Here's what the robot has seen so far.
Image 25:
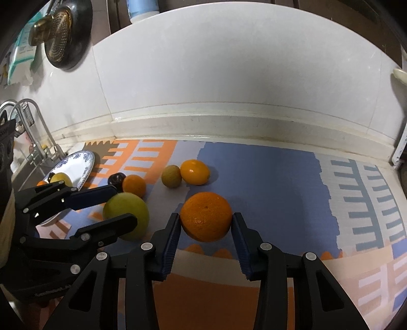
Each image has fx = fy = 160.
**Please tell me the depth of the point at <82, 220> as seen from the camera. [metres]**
approximately 0.170 meters

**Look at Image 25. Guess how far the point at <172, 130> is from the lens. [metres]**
approximately 0.296 meters

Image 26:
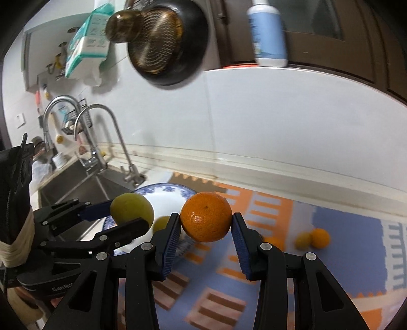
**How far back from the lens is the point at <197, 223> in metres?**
approximately 0.108 meters

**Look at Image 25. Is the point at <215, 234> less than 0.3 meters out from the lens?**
yes

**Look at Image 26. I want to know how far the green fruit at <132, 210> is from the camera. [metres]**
approximately 0.145 meters

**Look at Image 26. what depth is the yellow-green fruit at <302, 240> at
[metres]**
approximately 0.189 meters

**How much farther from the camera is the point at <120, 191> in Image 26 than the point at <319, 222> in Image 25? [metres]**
0.283 meters

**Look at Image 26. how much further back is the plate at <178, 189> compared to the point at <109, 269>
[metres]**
approximately 0.291 meters

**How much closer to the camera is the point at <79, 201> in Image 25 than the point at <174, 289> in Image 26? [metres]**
0.061 meters

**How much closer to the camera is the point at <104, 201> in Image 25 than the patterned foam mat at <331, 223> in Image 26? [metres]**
0.076 meters

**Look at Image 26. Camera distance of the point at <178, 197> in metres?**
approximately 0.332 meters

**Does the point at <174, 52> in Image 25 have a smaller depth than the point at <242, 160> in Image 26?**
yes

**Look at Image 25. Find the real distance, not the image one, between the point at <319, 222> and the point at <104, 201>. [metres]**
approximately 0.238 meters

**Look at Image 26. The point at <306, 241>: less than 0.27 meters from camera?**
yes

